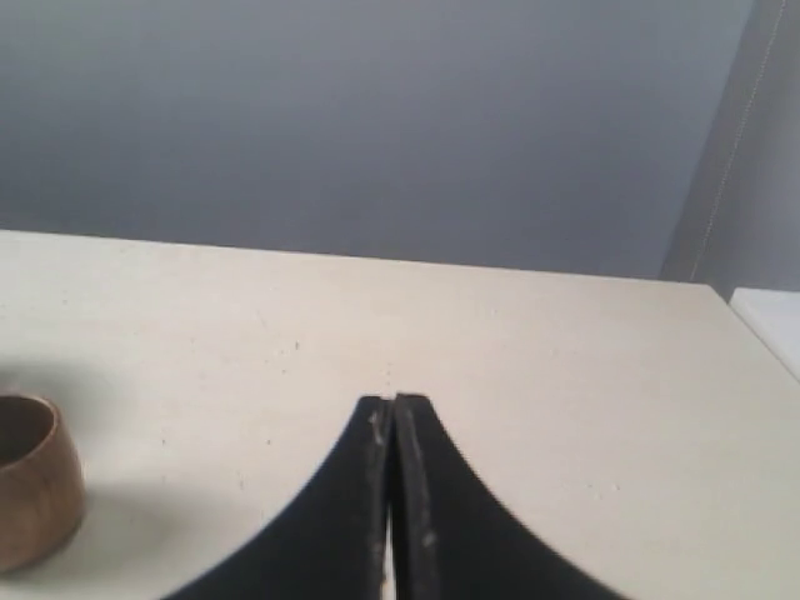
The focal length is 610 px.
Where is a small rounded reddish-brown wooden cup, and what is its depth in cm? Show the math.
Location: (43, 496)
Edges: (42, 399), (42, 556)
Size in the image = 556 - 399 = 157 px
Physical size ≈ 8.3 cm
Distance from the camera = focal length × physical size / size in the image = 610 × 8.3 / 157 = 32.2 cm
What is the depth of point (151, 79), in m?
0.822
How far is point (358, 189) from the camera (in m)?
0.897
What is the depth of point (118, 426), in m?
0.433
